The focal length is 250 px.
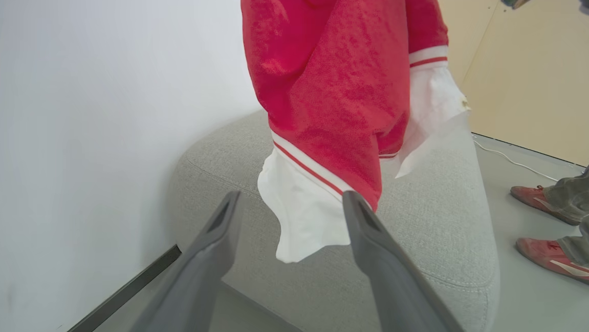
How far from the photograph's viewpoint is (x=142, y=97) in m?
0.403

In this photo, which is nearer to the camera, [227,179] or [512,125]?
[227,179]

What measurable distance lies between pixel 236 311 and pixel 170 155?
35.8cm

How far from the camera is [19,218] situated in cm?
31.5

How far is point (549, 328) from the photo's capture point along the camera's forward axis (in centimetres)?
57.9

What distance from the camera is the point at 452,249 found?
31.4cm

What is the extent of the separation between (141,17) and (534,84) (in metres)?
1.817

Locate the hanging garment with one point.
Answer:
[340,87]

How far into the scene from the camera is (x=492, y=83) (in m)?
1.392

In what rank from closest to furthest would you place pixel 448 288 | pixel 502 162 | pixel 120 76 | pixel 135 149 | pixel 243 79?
pixel 448 288 < pixel 120 76 < pixel 135 149 < pixel 243 79 < pixel 502 162

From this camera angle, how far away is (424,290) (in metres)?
0.065

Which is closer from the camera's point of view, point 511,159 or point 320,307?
point 320,307

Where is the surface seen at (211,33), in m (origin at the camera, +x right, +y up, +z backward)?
(-0.156, 0.248, -0.467)

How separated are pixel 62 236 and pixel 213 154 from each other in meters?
0.256

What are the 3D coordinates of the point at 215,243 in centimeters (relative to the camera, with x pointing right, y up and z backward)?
(-2.5, -2.4, -7.9)

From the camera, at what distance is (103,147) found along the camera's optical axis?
1.244 feet

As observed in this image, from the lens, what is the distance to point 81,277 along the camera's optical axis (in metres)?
0.429

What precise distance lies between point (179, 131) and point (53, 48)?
232mm
